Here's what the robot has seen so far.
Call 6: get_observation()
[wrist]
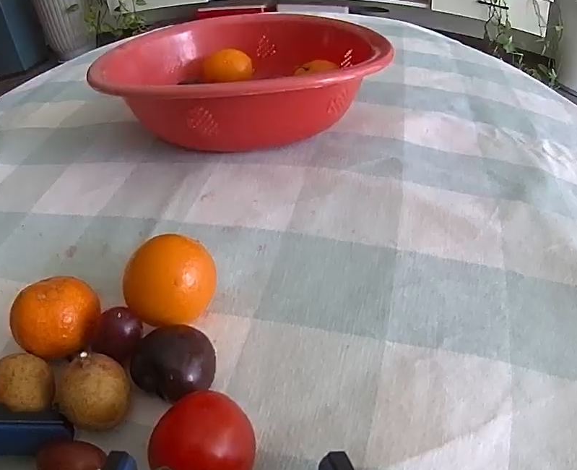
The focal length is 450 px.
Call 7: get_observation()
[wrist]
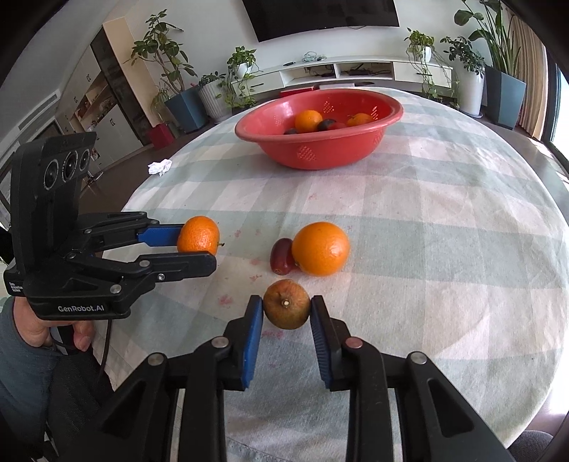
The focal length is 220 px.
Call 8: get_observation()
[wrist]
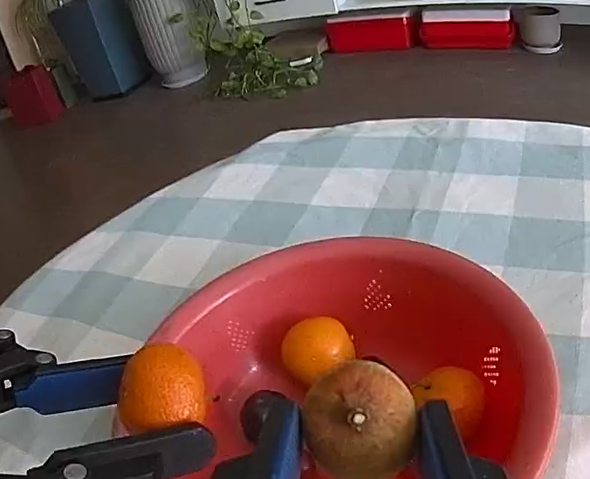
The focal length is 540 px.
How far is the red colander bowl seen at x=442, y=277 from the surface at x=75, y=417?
~24.0 cm
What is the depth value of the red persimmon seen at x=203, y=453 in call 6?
~10.7 cm
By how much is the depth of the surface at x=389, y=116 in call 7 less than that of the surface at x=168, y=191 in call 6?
8.6 cm
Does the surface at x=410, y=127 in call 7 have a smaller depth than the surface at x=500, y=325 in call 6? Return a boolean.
false
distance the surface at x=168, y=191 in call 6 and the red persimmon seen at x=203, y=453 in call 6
~16.6 cm
